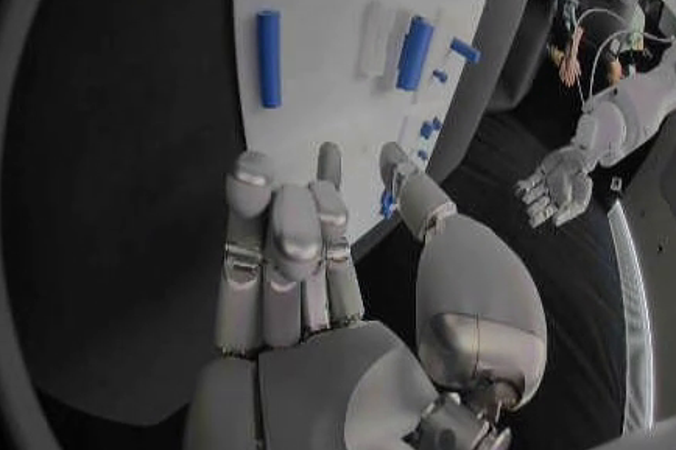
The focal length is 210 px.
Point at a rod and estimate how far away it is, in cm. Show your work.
Pixel: (270, 56)
Edges: (267, 11), (270, 107)
Size in pixels = √((270 - 267)² + (107 - 11)²) = 96 px
True size ≈ 4.9 cm
Distance = focal length × true size / size in pixels = 210 × 4.9 / 96 = 10.7 cm
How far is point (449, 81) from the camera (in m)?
0.330
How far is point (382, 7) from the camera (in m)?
0.156
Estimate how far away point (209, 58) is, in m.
0.097
